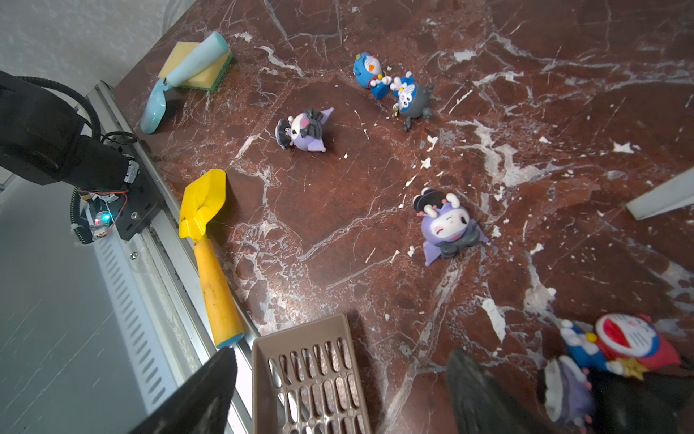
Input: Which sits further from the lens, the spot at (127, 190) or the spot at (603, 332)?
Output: The spot at (127, 190)
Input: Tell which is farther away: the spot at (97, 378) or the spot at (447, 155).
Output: The spot at (97, 378)
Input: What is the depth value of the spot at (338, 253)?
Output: 23.3 centimeters
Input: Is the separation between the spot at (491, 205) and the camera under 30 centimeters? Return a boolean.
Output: True
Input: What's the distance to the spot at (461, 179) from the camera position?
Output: 21.9 centimeters
